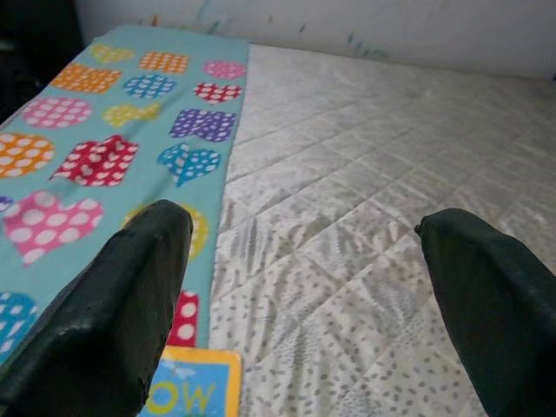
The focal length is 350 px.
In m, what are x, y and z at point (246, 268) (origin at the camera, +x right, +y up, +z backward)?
(-0.048, -0.091, -0.512)

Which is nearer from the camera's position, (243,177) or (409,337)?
(409,337)

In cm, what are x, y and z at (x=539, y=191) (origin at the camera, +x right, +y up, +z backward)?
(56.9, 3.1, -77.8)

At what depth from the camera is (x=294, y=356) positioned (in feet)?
1.383

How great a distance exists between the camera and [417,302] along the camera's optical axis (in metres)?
0.501

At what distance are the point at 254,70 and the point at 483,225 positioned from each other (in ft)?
3.575

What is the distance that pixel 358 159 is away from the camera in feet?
2.536

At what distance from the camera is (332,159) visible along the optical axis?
760 mm

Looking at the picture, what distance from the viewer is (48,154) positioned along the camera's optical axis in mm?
642

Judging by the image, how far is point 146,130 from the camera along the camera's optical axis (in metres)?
0.738

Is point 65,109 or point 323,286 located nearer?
point 323,286

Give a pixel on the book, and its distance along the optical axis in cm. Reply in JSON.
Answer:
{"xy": [192, 395], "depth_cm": 36.5}

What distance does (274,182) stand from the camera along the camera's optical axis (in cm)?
67.5

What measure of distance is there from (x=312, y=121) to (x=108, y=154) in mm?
472

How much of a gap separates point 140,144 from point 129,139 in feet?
0.090

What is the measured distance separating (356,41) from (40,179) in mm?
1153

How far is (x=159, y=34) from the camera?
1.185 m

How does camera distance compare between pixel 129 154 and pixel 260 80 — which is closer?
pixel 129 154
